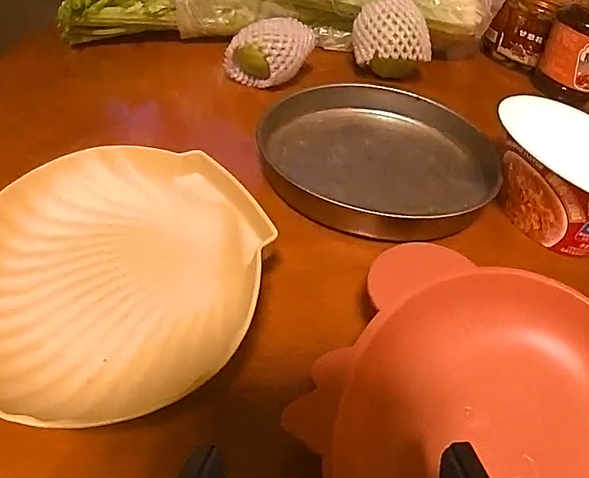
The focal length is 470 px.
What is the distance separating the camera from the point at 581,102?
39.7cm

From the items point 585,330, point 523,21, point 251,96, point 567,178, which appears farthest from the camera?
point 523,21

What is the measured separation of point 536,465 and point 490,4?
409 mm

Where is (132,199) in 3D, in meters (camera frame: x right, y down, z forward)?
(-0.077, -0.021, 0.215)

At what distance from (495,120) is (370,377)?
0.926 ft

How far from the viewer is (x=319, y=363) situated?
0.142m

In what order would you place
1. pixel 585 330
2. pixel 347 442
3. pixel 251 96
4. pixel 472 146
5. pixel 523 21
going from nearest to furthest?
1. pixel 347 442
2. pixel 585 330
3. pixel 472 146
4. pixel 251 96
5. pixel 523 21

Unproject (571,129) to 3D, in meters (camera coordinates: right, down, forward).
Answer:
(0.171, -0.077, 0.256)

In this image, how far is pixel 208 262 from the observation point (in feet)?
0.643

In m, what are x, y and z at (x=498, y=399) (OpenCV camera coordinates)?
(0.075, 0.057, 0.153)

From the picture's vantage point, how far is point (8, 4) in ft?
2.573

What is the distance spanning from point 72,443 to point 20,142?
231mm

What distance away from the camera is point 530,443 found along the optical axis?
0.142 meters

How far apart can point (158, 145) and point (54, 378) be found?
0.543 ft

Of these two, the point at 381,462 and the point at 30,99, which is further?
the point at 30,99

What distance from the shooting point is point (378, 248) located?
0.221 m

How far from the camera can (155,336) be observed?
6.60 inches

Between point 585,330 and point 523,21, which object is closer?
point 585,330

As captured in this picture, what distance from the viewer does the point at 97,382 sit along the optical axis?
0.151 metres

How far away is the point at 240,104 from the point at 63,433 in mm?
243

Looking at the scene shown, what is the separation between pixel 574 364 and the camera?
15.9 centimetres

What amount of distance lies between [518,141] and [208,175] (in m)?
0.149

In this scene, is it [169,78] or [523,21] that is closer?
[169,78]
